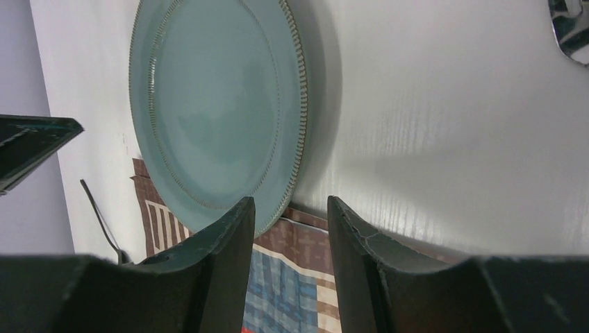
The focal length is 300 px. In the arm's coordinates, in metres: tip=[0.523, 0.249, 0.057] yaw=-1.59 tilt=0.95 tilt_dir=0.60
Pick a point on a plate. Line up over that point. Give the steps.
Plate: pixel (217, 69)
Going straight down, the gripper lands at: (335, 186)
Offset right in the picture ≈ -0.100 m
Offset up in the picture ≈ 0.078 m
Picture right, in the arm's axes = (cos(yaw), sin(yaw)) = (cos(-1.59), sin(-1.59)) = (-0.019, -1.000)
Picture up, in the arm's axes = (-sin(yaw), cos(yaw)) = (1.000, -0.019)
Move = offset right × picture right + offset up × picture up = -0.100 × (-0.019, -1.000) + 0.078 × (1.000, -0.019) = (0.080, 0.099) m
Target = tip + move = (0.523, 0.249) + (0.080, 0.099) = (0.603, 0.348) m
Length of the move = √(0.080² + 0.099²) = 0.127 m
Lined up to begin with (within 0.02 m)? 0.127 ≥ 0.02, so no
